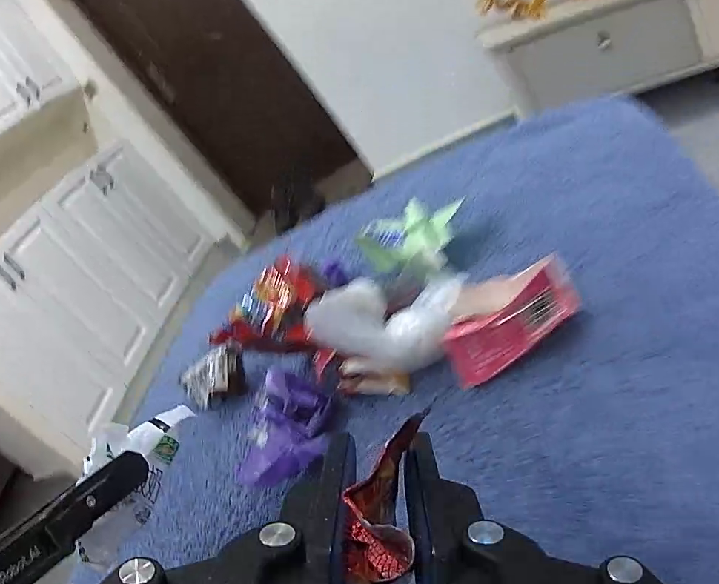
1. Give the depth of the spot at (90,97) relative to the camera. I need it in cm.
From where the picture was taken, the spot at (90,97) is about 199.7cm away.
2. Compared to the spot at (674,533), how much farther from the lens is the spot at (0,407), in cm?
Seen from the camera, the spot at (0,407) lies further off than the spot at (674,533) by about 108.7cm.
3. Find the real distance, not the image one, between the spot at (542,236) and the spot at (90,97). I need it in cm.
Straight-line distance, the spot at (542,236) to the spot at (90,97): 254.6cm.
4. what depth is the spot at (253,490) at
I need it in cm.
The range from the camera to the spot at (253,490) is 27.6cm.
5. If you measured straight from the spot at (253,490) to the spot at (545,181) with a ruler, what would you get, in cm?
Measured point to point, the spot at (253,490) and the spot at (545,181) are 31.2cm apart.
6. what depth is the spot at (545,181) at
I need it in cm.
The camera sees the spot at (545,181) at a depth of 33.1cm.
7. I'd like the distance from the camera to the spot at (557,528). I need it in cm.
The spot at (557,528) sits 15.2cm from the camera.
